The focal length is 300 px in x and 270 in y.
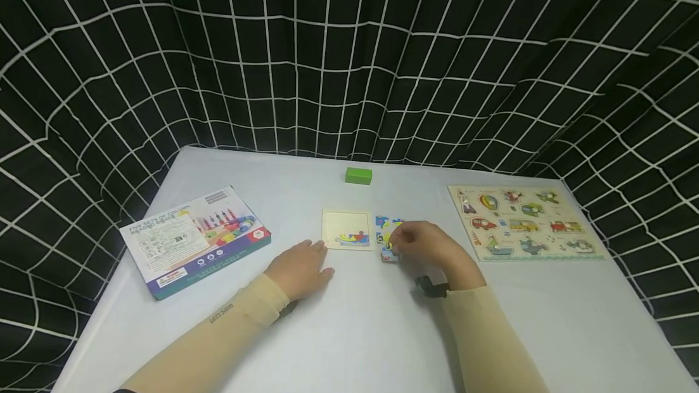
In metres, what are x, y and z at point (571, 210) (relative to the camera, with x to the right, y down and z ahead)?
(0.534, 0.040, 0.776)

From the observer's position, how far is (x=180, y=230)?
21.01 inches

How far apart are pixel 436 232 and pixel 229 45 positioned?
0.517 m

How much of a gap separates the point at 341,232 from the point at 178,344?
359 millimetres

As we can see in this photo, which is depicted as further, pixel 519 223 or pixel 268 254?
pixel 519 223

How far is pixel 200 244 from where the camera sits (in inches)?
20.63

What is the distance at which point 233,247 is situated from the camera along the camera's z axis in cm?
53.5

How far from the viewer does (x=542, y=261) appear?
2.144 ft

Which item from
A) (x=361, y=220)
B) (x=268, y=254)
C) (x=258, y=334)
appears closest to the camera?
(x=258, y=334)

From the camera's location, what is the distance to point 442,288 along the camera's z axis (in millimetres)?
492

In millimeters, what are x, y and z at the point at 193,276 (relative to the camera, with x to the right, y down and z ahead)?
(-269, 153, 493)

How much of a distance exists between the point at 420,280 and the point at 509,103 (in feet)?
1.523

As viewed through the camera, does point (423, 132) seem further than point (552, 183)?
No

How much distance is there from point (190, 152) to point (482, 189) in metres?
0.721

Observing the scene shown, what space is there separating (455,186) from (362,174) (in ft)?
0.784

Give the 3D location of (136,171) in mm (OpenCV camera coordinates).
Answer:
(-471, -61, 634)

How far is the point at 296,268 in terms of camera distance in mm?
457

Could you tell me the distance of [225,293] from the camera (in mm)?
516

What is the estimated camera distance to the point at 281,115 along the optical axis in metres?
0.672

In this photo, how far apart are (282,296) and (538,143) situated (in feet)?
2.263

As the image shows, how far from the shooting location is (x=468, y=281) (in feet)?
1.475

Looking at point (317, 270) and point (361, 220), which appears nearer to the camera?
point (317, 270)

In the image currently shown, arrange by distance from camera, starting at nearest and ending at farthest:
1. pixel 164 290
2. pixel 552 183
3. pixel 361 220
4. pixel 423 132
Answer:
pixel 164 290
pixel 361 220
pixel 423 132
pixel 552 183
